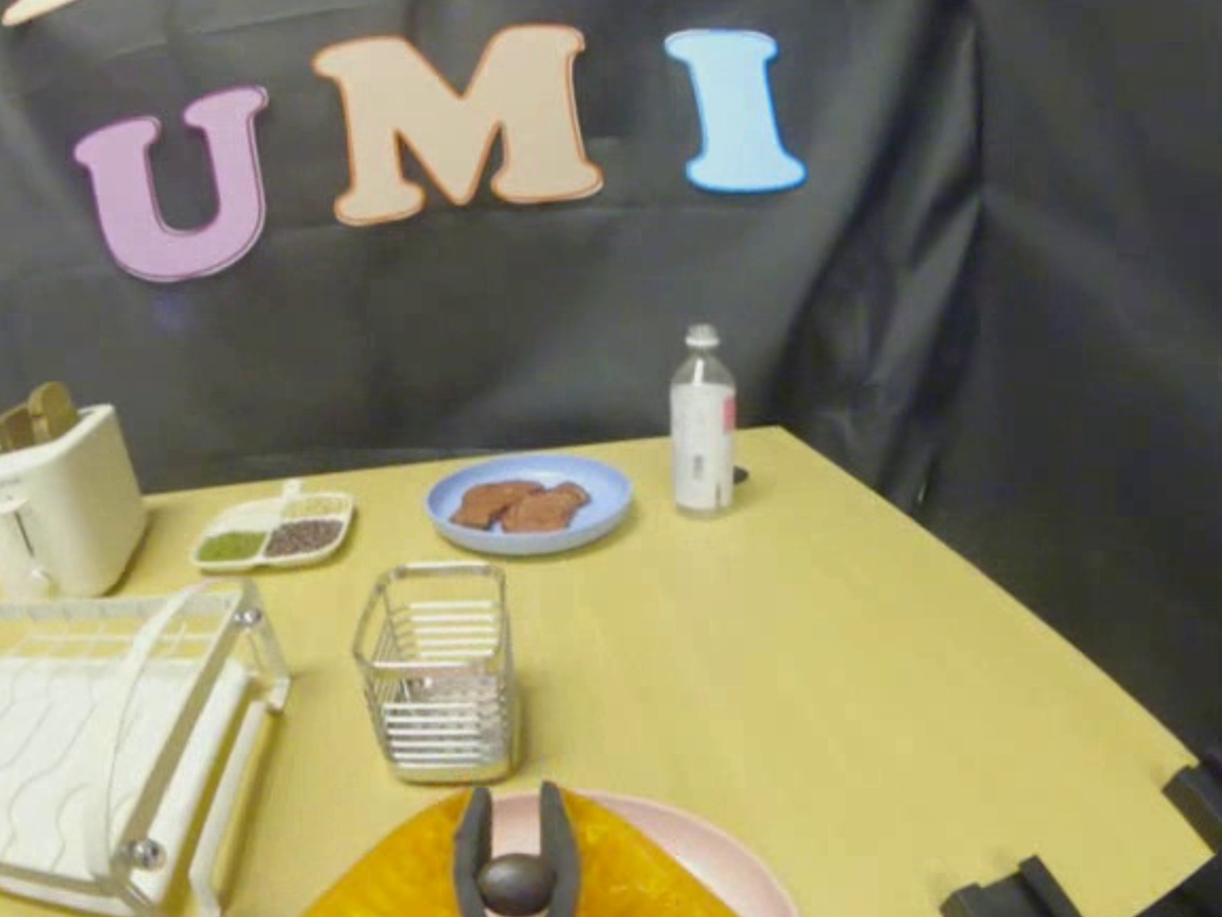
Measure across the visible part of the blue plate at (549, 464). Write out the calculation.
True size ≈ 21.1 cm
Opposite edges: (426, 505), (630, 505)
Apparent size = 630 - 426 = 204 px
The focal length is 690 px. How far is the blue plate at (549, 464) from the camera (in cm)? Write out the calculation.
Depth = focal length * true size / apparent size = 690 * 21.1 / 204 = 71.4 cm
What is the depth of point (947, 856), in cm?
28.5
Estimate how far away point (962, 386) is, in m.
0.936
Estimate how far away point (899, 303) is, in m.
0.883
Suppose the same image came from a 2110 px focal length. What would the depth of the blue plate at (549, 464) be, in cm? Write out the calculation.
Depth = focal length * true size / apparent size = 2110 * 21.1 / 204 = 218.2 cm
